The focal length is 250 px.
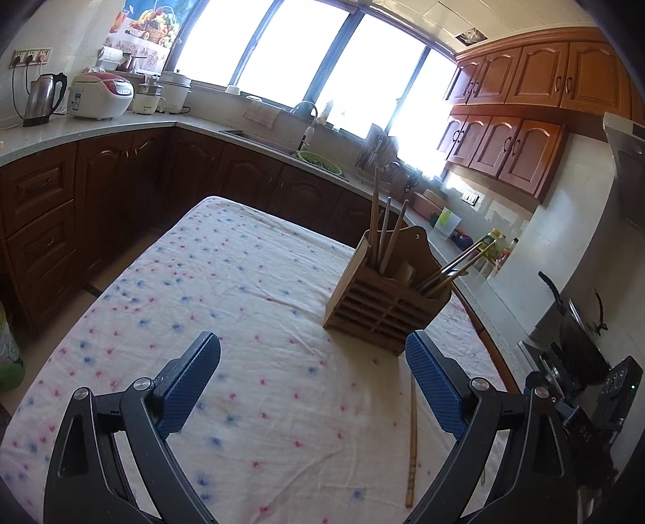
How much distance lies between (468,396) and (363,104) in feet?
7.01

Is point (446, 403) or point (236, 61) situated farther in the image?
point (236, 61)

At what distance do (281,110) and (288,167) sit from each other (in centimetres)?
66.8

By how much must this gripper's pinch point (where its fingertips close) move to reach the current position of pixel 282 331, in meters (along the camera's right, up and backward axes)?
(-0.036, -0.054, -0.187)

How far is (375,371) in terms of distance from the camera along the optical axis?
12.73 inches

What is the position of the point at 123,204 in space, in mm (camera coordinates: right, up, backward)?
(-956, 310, -988)

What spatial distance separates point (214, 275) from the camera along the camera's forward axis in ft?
1.15

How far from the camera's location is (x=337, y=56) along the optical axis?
1473mm

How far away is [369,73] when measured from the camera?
1544 millimetres

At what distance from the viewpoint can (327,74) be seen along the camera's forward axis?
1.56 metres

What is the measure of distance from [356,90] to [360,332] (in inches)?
78.36

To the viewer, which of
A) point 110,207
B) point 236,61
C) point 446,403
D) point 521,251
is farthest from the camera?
point 236,61

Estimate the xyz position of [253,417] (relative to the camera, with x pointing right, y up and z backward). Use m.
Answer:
(-0.055, -0.148, -0.204)

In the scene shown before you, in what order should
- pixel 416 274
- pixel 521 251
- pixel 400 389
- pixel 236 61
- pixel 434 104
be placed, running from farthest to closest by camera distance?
pixel 434 104 > pixel 236 61 > pixel 521 251 > pixel 416 274 > pixel 400 389

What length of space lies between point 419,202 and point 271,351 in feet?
5.68

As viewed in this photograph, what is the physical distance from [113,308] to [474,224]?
1.84 meters

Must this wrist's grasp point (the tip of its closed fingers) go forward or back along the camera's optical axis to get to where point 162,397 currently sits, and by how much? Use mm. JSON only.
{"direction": "back", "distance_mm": 70}

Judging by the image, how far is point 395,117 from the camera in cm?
171.6

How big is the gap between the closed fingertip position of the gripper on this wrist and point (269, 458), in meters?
0.15

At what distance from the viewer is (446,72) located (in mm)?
1446

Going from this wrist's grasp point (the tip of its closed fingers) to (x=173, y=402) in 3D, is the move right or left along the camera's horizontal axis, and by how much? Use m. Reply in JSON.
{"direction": "left", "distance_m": 0.045}

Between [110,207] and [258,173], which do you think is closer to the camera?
[110,207]

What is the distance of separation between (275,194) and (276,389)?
4.046 ft

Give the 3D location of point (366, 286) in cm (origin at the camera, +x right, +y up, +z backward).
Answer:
(7.5, -2.9, -32.4)

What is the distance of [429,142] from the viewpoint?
1759mm

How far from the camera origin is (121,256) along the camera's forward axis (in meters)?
1.11

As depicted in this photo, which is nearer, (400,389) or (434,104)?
(400,389)
